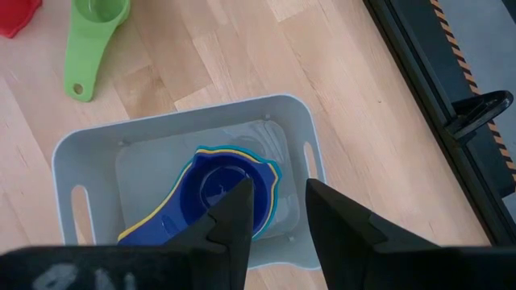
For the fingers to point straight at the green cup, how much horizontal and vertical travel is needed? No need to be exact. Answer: 17 cm to the left, 9 cm up
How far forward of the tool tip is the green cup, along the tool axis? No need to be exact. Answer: 19 cm
